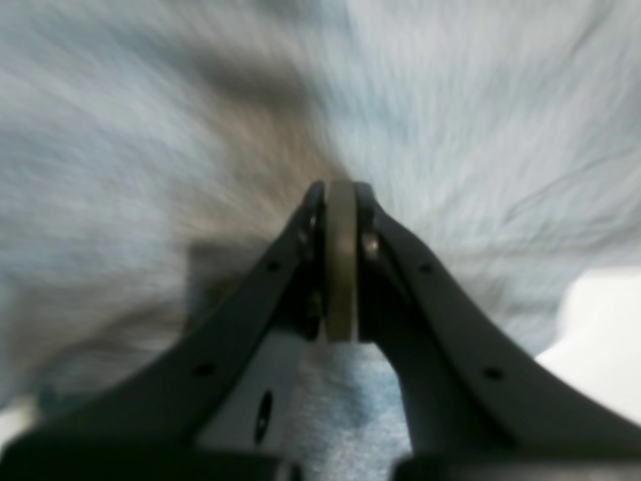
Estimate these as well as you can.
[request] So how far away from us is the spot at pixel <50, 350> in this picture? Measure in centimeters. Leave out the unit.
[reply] 13.7
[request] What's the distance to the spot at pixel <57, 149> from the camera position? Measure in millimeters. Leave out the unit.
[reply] 127
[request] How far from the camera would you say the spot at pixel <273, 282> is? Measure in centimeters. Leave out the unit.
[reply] 7.9
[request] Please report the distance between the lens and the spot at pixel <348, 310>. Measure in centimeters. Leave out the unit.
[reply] 9.4
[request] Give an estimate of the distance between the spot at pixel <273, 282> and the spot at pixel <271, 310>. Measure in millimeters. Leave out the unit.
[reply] 9
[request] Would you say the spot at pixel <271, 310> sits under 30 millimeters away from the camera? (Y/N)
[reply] N.
